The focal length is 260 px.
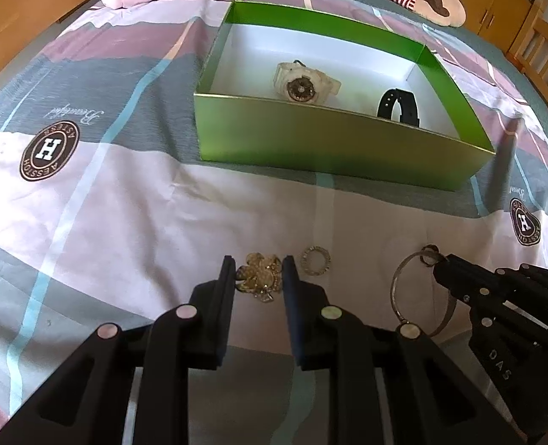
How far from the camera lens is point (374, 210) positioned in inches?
8.41

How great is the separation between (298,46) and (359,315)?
1.048 ft

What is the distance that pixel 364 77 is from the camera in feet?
0.998

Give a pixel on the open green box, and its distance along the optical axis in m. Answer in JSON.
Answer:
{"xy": [341, 140], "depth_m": 0.181}

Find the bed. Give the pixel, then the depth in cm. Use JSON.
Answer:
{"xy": [87, 199], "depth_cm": 17.6}

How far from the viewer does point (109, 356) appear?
0.052 m

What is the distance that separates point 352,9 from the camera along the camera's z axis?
0.448m

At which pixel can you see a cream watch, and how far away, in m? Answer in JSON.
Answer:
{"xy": [301, 83], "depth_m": 0.230}

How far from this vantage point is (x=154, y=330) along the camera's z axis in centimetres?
6.4

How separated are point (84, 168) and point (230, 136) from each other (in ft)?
0.463

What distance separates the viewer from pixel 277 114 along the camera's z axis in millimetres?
161

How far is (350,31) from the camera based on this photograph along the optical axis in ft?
0.854

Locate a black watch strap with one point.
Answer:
(398, 106)

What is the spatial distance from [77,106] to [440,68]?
451mm

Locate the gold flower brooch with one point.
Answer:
[260,276]

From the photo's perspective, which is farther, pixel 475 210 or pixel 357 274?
pixel 475 210

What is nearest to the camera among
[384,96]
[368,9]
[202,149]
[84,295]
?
[84,295]

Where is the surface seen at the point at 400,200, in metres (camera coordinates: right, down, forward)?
(0.118, -0.018, 0.223)

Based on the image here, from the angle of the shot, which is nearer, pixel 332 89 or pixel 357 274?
pixel 357 274

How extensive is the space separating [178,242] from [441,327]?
0.741ft

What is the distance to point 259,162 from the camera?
0.209 metres

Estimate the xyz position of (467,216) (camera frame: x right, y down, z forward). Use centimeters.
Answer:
(21.6, -0.1, 23.2)
